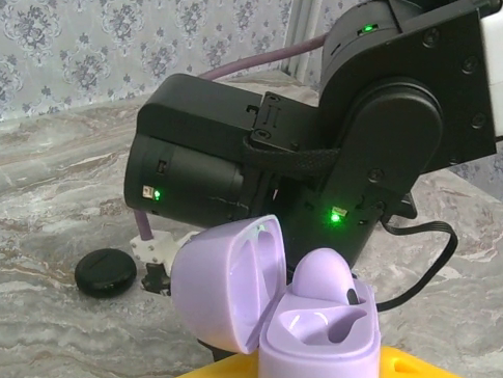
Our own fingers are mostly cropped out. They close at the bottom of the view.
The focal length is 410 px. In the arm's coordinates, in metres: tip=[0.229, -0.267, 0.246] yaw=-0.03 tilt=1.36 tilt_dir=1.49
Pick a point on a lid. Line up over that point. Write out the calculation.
Lid: pixel (228, 271)
Spot straight below the gripper: (318, 373)
Error right in the picture ≈ -0.023 m
Error up in the picture ≈ -0.003 m
Picture right, in the arm's axes = (cos(yaw), sin(yaw)) = (cos(-0.03), sin(-0.03)) = (1.000, -0.030)
Picture up, in the arm's axes = (-sin(yaw), cos(yaw)) = (0.030, 1.000)
Move = error right * picture right + error up * picture up = -0.023 * (1.000, -0.030) + (-0.003) * (0.030, 1.000) = (-0.023, -0.002) m
Target = tip + move = (0.229, -0.267) + (-0.023, -0.002) = (0.206, -0.269) m
Distance to move = sqrt((-0.023)^2 + (-0.002)^2) = 0.023 m
Lined up before the move (within 0.02 m)? 0.023 >= 0.02, so no
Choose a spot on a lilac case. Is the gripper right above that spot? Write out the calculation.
Lilac case: pixel (332, 370)
Spot straight below the gripper: (318, 373)
Error right in the picture ≈ -0.005 m (measured in the arm's xy plane; from this camera angle, the point appears right of the landing spot)
Error up in the picture ≈ -0.017 m
Picture right, in the arm's axes = (cos(yaw), sin(yaw)) = (cos(-0.03), sin(-0.03)) = (1.000, -0.030)
Picture up, in the arm's axes = (-sin(yaw), cos(yaw)) = (0.030, 1.000)
Move = error right * picture right + error up * picture up = -0.005 * (1.000, -0.030) + (-0.017) * (0.030, 1.000) = (-0.006, -0.017) m
Target = tip + move = (0.229, -0.267) + (-0.006, -0.017) = (0.223, -0.284) m
Distance to move = sqrt((-0.006)^2 + (-0.017)^2) = 0.018 m
Lined up (within 0.02 m)? 0.018 < 0.02, so yes
